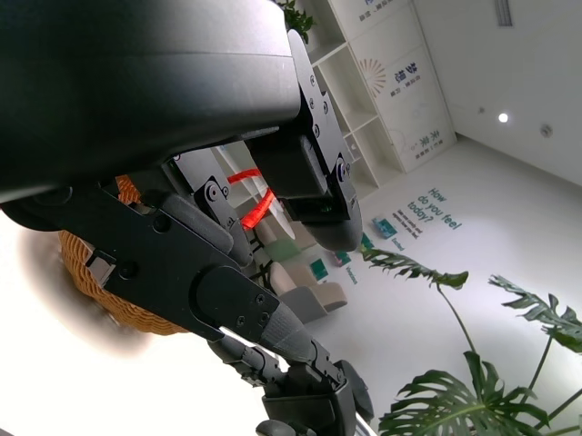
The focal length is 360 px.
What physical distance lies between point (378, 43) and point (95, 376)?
3.708m

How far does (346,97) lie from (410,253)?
175.5cm

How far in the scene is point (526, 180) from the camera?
10.474 feet

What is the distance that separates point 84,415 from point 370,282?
315.3cm

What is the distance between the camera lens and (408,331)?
2.762 m

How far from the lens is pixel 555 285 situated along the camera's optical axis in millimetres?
2481

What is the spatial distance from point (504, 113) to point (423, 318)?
6.222 feet

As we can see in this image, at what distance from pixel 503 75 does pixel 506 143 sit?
0.741m

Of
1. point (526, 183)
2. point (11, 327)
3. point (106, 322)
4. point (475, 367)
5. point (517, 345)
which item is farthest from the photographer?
point (526, 183)

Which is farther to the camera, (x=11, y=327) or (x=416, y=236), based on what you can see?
(x=416, y=236)

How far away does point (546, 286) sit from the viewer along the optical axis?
2504 millimetres

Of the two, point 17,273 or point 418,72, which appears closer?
point 17,273

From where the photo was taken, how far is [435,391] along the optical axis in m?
1.461

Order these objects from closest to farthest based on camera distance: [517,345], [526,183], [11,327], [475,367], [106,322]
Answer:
1. [11,327]
2. [106,322]
3. [475,367]
4. [517,345]
5. [526,183]

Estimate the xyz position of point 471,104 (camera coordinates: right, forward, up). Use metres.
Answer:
(1.685, 3.436, 1.089)

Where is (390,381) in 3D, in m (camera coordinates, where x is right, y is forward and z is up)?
(0.677, 2.566, -1.176)

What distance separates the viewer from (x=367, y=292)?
3221 millimetres

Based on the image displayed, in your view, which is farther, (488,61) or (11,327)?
(488,61)

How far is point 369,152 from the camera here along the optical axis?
4124mm

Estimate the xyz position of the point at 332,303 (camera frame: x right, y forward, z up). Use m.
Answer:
(0.303, 3.010, -0.718)

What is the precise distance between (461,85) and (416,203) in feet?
3.919

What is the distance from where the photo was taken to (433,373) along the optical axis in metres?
1.499

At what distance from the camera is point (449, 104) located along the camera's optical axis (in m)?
3.777
